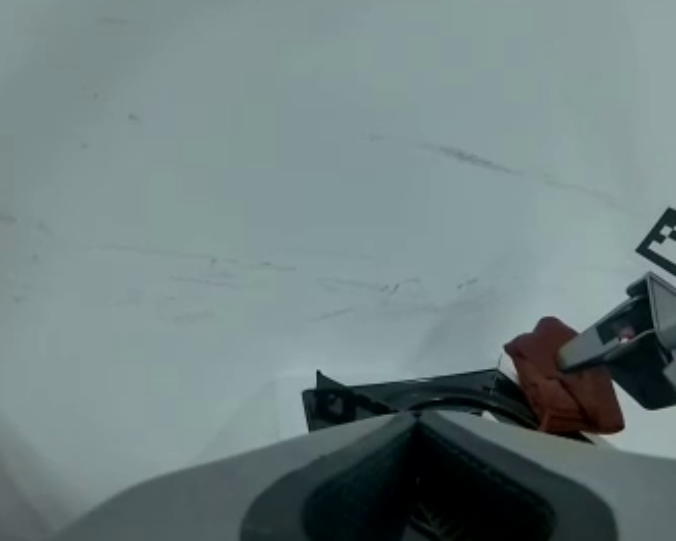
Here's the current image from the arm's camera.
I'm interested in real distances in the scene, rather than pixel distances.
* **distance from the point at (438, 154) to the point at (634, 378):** 29 centimeters
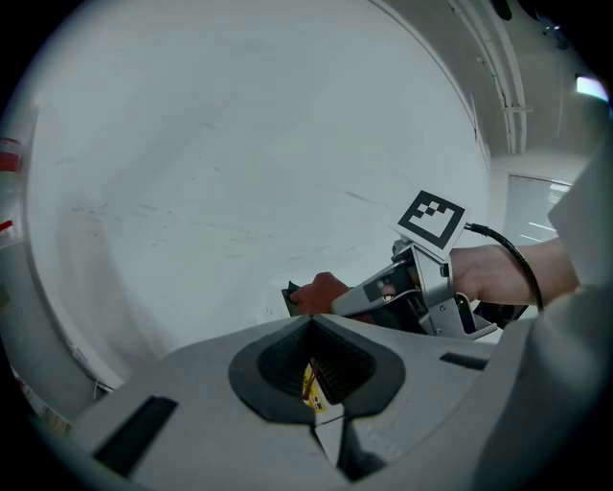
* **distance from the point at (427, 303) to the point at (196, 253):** 35 centimeters
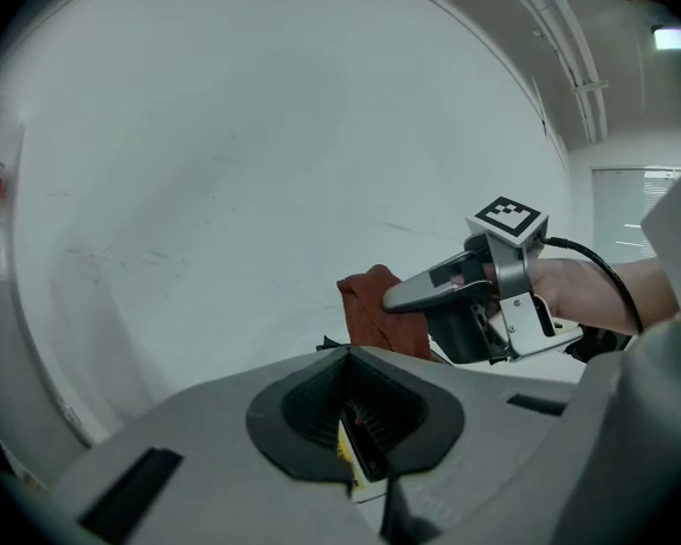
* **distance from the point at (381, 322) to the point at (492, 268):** 12 centimeters
